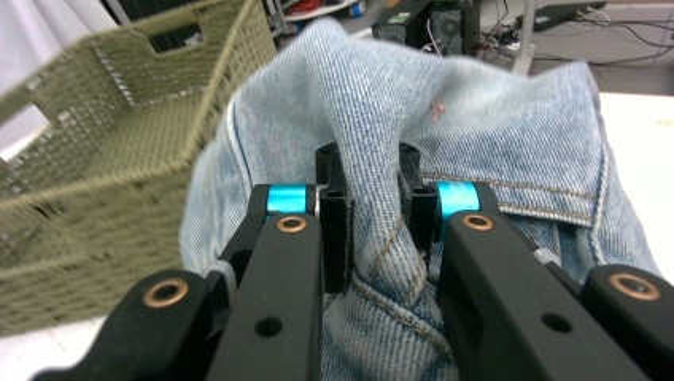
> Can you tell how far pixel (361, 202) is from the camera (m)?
Approximately 0.090 m
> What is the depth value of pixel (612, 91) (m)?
Approximately 1.331 m
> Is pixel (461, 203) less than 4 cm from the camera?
No
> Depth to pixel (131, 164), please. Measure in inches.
Approximately 16.7 in
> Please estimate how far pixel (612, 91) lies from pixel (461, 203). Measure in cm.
Approximately 166.6 cm
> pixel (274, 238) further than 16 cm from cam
No
